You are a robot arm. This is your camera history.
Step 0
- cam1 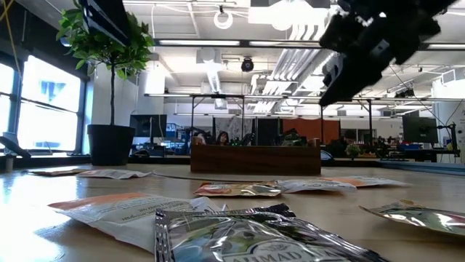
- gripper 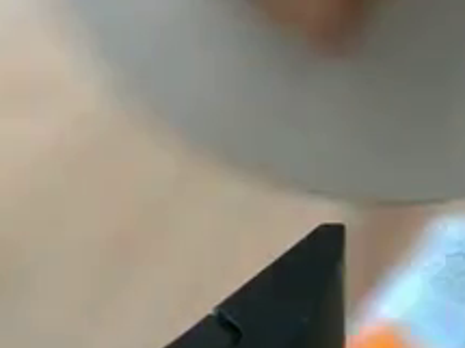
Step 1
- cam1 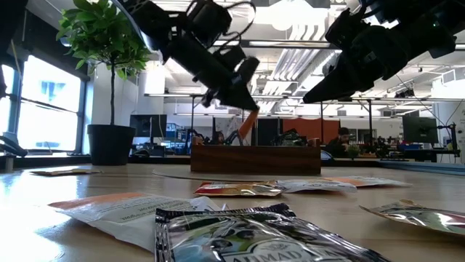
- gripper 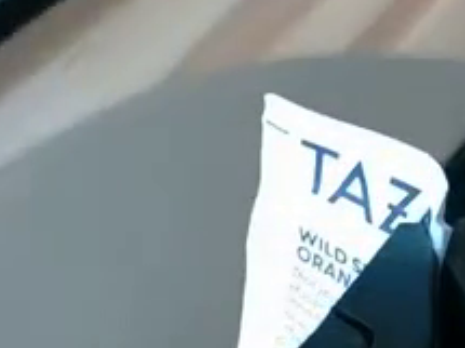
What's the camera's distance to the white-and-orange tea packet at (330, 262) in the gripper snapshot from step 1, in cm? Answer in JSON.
{"value_cm": 11.7}
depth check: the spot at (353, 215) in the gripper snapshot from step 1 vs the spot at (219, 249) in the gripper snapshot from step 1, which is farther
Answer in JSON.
{"value": "spot at (219, 249) in the gripper snapshot from step 1"}
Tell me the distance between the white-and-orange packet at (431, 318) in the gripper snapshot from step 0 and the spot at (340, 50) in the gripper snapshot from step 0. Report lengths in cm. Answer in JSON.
{"value_cm": 13.6}
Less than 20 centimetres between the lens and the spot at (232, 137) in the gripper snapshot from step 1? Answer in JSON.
{"value": false}
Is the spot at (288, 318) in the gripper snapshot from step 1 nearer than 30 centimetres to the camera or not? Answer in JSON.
{"value": true}
